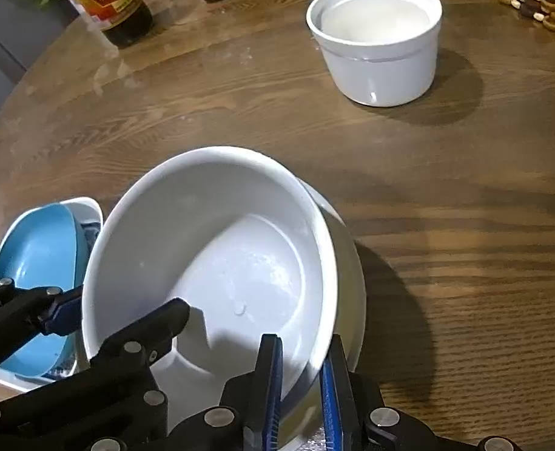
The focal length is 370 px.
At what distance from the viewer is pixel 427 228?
0.193 m

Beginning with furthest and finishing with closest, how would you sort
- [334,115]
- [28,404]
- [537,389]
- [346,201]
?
[334,115]
[346,201]
[537,389]
[28,404]

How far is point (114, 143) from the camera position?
31.8cm

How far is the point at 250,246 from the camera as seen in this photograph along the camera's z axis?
178 mm

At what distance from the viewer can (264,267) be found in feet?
0.568

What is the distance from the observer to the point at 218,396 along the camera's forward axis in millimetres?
164

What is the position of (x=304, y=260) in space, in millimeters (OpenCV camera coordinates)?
(12, 15, 163)

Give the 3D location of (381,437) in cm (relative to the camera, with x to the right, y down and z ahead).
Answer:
(2.2, 4.5, 6.9)

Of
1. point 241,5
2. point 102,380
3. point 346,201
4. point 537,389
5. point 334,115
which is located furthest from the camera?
point 241,5

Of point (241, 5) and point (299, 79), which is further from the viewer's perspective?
point (241, 5)

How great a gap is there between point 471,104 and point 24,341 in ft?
0.954

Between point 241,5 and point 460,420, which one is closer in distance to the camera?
point 460,420

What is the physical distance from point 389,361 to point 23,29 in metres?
1.501

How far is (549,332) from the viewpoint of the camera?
14.6cm

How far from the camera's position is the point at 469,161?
202mm

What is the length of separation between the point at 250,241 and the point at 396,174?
0.325 feet

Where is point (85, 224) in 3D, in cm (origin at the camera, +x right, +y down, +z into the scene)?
(-13.9, -0.2, 24.5)

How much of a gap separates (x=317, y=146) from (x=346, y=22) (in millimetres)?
94

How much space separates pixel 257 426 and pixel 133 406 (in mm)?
50

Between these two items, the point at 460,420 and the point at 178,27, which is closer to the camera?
the point at 460,420

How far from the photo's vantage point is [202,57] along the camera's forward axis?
1.103ft

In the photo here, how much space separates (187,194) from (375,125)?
0.135 metres

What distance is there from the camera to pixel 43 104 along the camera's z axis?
0.437 metres
